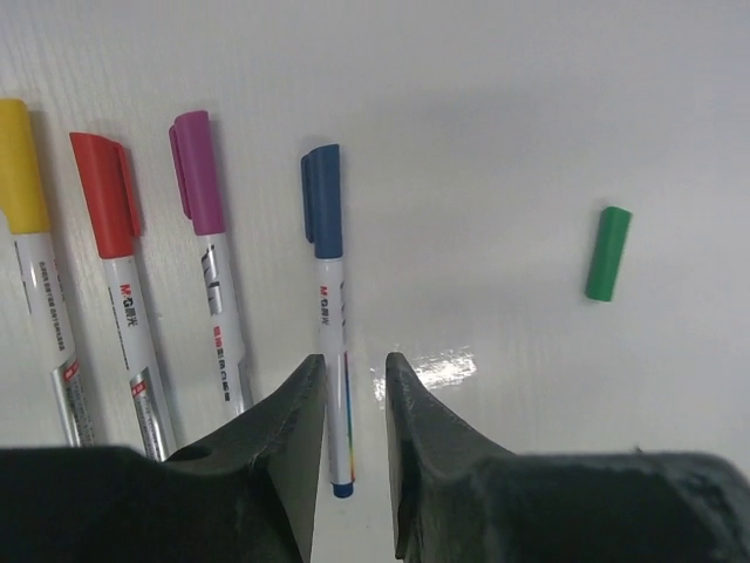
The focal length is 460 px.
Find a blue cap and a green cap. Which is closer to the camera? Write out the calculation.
Blue cap: at (321, 182), depth ≈ 16.6 cm
Green cap: at (615, 219), depth ≈ 19.8 cm
Comparison: 16.6 < 19.8
Closer to the camera: blue cap
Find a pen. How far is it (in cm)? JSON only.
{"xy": [21, 198], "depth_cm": 14.5}
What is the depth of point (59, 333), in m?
0.155
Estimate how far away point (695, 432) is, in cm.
24.0
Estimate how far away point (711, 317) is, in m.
0.231
